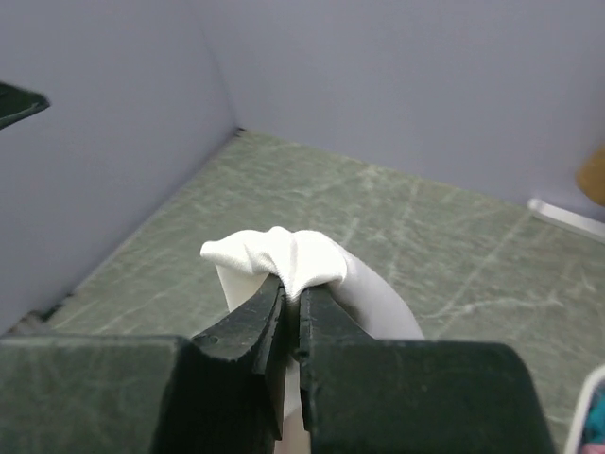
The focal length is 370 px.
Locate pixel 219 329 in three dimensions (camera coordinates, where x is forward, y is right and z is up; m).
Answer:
(0.082, -0.020, -0.023)

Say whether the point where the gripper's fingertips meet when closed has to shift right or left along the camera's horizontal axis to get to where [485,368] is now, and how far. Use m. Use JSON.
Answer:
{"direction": "right", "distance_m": 0.021}

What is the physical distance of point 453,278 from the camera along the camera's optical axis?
678 mm

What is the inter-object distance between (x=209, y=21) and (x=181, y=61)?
0.117 m

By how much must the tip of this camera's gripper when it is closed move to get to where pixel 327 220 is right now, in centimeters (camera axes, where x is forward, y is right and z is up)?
(66.6, 4.4, 2.8)

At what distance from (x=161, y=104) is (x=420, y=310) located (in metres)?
0.754

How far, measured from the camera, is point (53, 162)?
74.3cm

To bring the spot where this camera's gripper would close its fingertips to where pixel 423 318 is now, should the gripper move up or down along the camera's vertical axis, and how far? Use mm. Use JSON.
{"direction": "down", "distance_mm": 142}

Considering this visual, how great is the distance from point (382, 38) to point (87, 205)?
0.717 metres

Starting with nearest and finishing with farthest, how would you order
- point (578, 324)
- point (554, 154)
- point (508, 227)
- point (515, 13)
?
point (515, 13) < point (578, 324) < point (554, 154) < point (508, 227)

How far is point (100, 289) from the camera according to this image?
31.67 inches

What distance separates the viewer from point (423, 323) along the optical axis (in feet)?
2.079

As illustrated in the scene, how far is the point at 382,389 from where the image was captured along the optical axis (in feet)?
0.102

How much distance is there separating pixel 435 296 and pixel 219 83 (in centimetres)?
79.7

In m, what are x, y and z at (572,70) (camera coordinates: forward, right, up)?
(0.548, 0.391, 0.230)

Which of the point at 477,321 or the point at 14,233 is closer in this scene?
the point at 477,321

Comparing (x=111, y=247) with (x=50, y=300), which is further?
(x=111, y=247)

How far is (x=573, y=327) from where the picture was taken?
0.587m

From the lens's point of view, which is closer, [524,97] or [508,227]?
[524,97]

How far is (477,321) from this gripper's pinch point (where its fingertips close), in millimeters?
571

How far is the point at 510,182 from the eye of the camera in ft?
2.414

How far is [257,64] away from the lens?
0.910 meters

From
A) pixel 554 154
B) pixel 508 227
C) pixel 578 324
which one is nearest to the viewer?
pixel 578 324

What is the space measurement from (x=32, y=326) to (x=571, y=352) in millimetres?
1006

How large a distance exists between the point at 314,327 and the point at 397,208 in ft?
2.449

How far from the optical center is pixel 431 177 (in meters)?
0.843

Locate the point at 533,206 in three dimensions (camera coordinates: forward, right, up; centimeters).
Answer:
(71.8, 43.5, 3.6)
